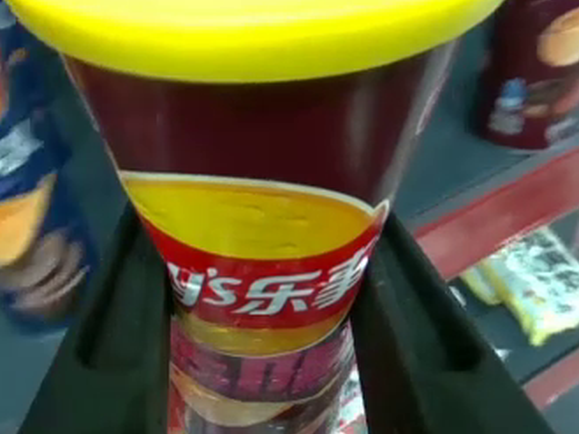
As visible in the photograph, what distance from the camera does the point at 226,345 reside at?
0.097 metres

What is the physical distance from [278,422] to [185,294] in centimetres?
4.6

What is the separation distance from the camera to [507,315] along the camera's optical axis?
797 millimetres

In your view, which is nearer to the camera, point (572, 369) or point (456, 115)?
point (456, 115)

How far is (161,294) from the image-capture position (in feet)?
0.283

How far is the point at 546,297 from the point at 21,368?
27.12 inches

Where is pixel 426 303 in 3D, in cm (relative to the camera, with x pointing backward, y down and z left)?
(-9.1, 1.3, -2.1)

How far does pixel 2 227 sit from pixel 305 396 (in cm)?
18.8

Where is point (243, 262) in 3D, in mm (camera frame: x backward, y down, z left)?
(-78, 6, 7)

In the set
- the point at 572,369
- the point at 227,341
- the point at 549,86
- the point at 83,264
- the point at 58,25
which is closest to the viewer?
the point at 58,25

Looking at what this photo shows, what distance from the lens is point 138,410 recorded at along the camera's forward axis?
0.070m

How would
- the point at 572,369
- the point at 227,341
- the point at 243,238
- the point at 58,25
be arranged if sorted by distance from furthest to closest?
the point at 572,369, the point at 227,341, the point at 243,238, the point at 58,25

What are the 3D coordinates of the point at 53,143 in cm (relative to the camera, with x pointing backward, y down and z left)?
(-24.8, -3.4, 10.8)

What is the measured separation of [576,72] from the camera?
1.159 ft

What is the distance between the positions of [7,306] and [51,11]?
0.280 metres

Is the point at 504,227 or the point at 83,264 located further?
the point at 504,227

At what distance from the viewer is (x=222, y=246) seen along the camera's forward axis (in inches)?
2.97

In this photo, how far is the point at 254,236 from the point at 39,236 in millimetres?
214

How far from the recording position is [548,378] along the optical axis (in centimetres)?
74.4

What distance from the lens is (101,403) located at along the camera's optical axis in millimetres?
69

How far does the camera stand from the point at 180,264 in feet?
0.270

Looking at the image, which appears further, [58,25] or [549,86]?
[549,86]
